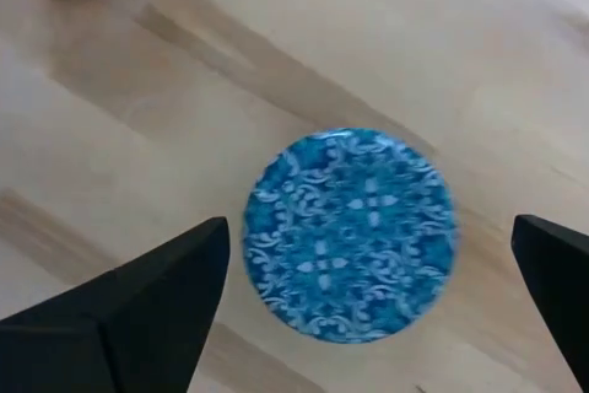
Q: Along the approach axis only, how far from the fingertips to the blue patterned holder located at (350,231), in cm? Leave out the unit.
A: 0.5
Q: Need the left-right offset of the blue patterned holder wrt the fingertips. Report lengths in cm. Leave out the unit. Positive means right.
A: -0.9
